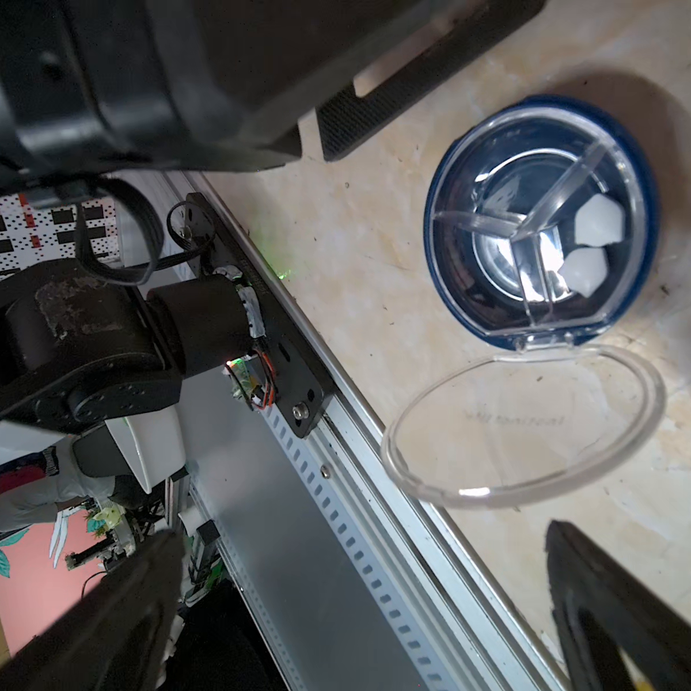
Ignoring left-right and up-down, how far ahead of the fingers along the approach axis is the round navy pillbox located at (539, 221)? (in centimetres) 6.0
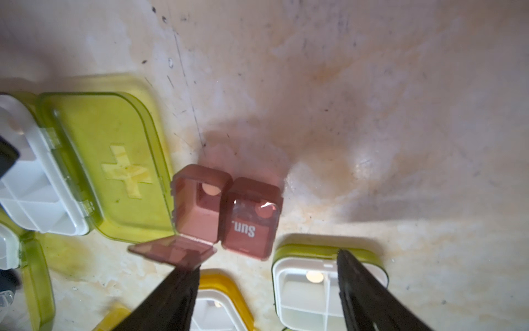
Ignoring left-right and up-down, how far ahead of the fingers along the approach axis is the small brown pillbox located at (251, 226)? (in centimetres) 0.9
